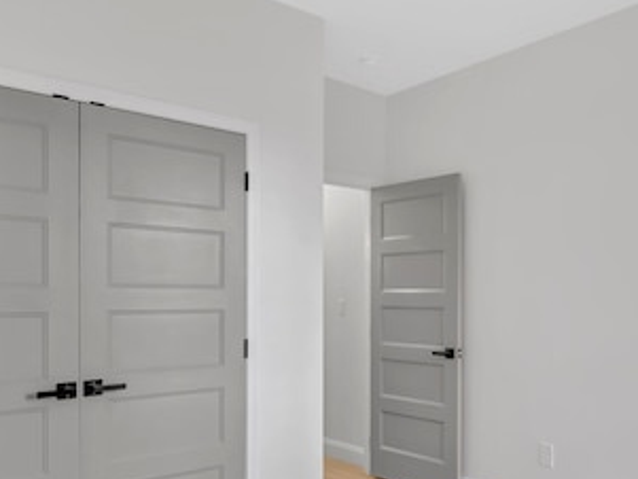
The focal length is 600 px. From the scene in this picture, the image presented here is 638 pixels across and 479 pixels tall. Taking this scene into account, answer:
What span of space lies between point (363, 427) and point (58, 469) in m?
2.53

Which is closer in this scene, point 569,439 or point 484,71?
point 569,439

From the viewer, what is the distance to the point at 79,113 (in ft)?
9.42

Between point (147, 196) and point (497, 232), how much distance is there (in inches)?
82.4

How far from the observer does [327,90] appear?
14.8 ft

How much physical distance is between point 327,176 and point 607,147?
6.38 feet

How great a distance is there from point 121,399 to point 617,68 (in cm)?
305

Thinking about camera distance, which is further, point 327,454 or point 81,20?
point 327,454

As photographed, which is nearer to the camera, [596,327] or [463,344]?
[596,327]

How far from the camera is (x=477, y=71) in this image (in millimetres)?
4053

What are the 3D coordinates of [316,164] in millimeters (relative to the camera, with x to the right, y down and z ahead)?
(19, -405, 3499)

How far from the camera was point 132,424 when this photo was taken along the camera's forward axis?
284 centimetres

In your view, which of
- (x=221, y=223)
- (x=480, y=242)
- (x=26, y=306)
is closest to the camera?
(x=26, y=306)

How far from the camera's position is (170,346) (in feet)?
9.76

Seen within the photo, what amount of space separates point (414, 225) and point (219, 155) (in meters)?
1.62

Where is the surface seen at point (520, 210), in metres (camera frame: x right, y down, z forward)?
(1.28, -0.18, 3.67)

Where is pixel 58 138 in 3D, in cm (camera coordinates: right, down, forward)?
(-103, -39, 281)

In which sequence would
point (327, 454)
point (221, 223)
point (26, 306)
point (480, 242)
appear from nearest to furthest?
1. point (26, 306)
2. point (221, 223)
3. point (480, 242)
4. point (327, 454)

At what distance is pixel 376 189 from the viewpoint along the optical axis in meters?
4.58

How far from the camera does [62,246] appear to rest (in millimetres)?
2757

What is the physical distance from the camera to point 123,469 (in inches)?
110

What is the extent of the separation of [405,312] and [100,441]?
7.31 feet

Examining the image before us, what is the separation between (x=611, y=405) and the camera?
9.96ft
